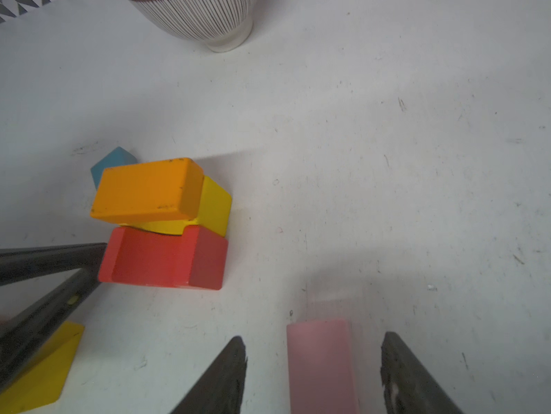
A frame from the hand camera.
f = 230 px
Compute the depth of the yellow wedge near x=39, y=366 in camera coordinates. 15.3cm.
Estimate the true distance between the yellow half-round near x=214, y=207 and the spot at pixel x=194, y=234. 2.3cm.
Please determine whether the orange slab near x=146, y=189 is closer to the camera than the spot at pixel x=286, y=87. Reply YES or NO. YES.
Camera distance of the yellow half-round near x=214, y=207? 14.7cm.
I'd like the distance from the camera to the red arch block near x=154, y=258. 14.7cm.
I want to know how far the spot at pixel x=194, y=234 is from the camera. 13.0cm.
